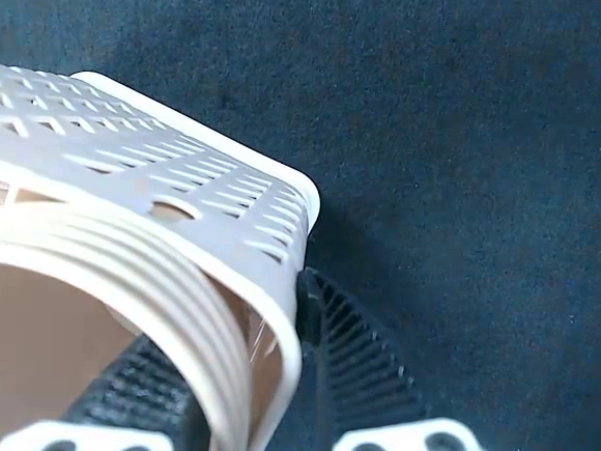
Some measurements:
Query: Looking at this photo, is the spot at (468,233) farther from the camera than the spot at (566,9)?
Result: Yes
Query: Please report the distance between the lens and the spot at (348,22).
Result: Roughly 7.3 in
Query: Does the spot at (317,327) sit beyond the 2 in mark from the camera?
Result: Yes
Query: Estimate depth: the spot at (479,378).
Result: Roughly 9.3 in
Query: What's the distance to the spot at (284,435) from the camera position?
Result: Roughly 10.1 in
Query: Say the depth of the spot at (188,359).
Result: Roughly 3.4 in
Query: Not the pixel distance, the real one: how far is the spot at (284,435) from the spot at (479,378)?
Result: Roughly 4.2 in
Query: Q: distance between the spot at (468,233) and the spot at (317,327)?
Result: Roughly 4.8 in
